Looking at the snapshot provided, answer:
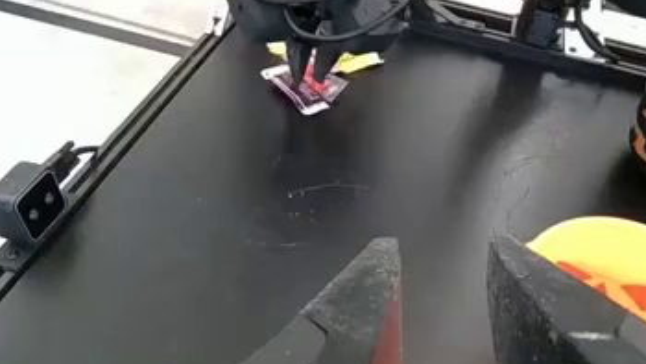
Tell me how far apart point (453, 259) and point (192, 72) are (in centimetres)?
33.8

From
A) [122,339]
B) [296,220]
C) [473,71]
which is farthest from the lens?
[473,71]

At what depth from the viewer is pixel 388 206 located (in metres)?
0.527

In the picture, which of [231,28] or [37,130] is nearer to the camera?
[231,28]

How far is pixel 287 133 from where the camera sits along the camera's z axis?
58.4 cm

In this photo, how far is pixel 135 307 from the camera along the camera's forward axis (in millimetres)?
444

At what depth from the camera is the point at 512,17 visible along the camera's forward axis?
2.449 feet

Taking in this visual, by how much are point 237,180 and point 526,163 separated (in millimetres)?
279

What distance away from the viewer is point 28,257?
0.463 meters

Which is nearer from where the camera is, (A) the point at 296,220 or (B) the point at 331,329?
(B) the point at 331,329

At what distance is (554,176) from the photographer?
1.856 ft

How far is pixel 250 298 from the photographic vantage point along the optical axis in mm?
454

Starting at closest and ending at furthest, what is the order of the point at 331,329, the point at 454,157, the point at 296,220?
the point at 331,329 → the point at 296,220 → the point at 454,157

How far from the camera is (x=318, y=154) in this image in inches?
22.34

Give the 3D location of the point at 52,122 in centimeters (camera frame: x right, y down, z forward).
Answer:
(-76.8, -17.0, 179.3)

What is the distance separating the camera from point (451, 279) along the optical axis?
0.473m

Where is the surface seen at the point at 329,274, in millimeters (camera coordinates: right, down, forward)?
(6, 72, 472)

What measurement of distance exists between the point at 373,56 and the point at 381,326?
636 mm

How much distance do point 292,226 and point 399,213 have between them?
0.093m

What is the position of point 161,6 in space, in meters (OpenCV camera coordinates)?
(-0.589, -0.648, 2.267)

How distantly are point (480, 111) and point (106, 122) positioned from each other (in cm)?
142.0

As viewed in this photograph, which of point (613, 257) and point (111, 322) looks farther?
point (111, 322)

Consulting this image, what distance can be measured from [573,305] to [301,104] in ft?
1.797
